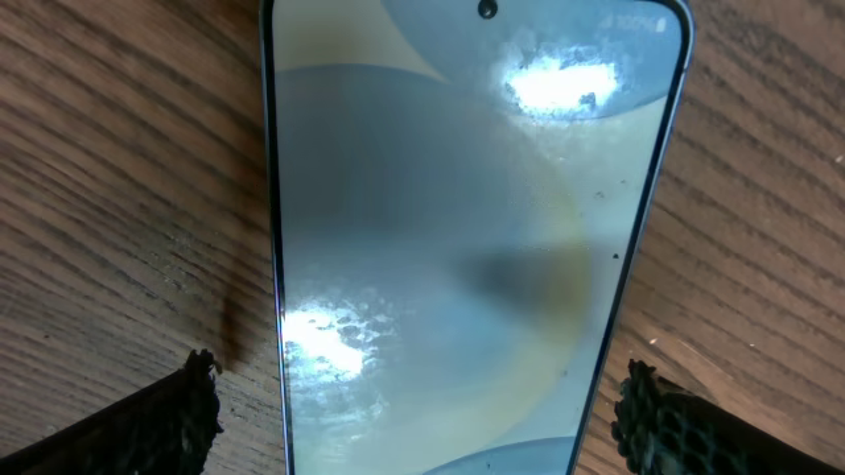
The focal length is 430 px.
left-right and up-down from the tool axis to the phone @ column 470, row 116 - Right 1.0 cm and up 5.6 cm.
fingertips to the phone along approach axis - 1.6 cm.
